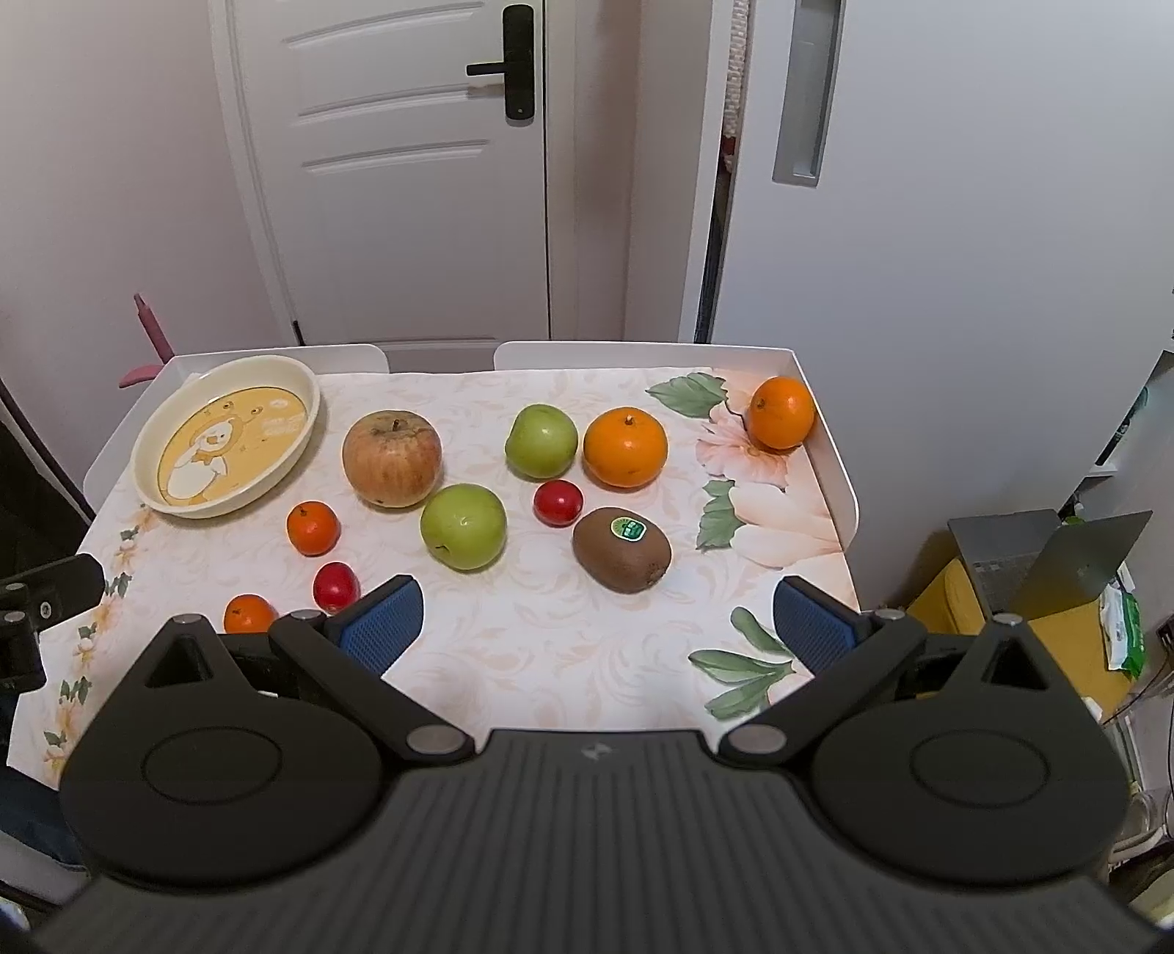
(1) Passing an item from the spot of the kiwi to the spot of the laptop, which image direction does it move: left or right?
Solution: right
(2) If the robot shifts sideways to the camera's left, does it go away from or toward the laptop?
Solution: away from
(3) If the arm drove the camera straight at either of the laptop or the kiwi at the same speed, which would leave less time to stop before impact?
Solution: the kiwi
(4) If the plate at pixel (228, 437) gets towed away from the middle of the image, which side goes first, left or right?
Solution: left
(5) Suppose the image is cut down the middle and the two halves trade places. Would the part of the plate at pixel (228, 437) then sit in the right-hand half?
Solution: yes
